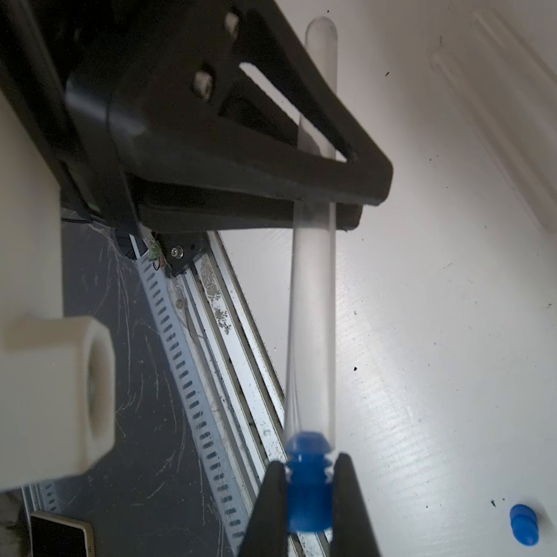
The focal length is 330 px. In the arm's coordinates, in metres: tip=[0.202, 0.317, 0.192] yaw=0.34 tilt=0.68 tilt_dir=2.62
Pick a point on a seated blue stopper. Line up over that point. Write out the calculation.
Seated blue stopper: at (309, 484)
Going straight down, the gripper lands at: (410, 368)
Offset right in the image ≈ 0.007 m (measured in the arm's xy plane; from this camera angle, the point appears left of the landing spot)
Offset up in the image ≈ 0.005 m (measured in the arm's xy plane; from this camera angle, the point appears below the landing spot)
Image right, in the arm's axes = (cos(yaw), sin(yaw)) = (cos(0.34), sin(0.34)) = (0.943, 0.333)
Image up, in the arm's axes = (-sin(yaw), cos(yaw)) = (-0.333, 0.943)
Move = offset right × image right + offset up × image up = 0.007 × (0.943, 0.333) + 0.005 × (-0.333, 0.943) = (0.005, 0.007) m
Target = tip + move = (0.202, 0.317) + (0.005, 0.007) = (0.207, 0.324) m
Length of the move = √(0.005² + 0.007²) = 0.009 m
Lined up to begin with (within 0.02 m)? 0.009 < 0.02, so yes
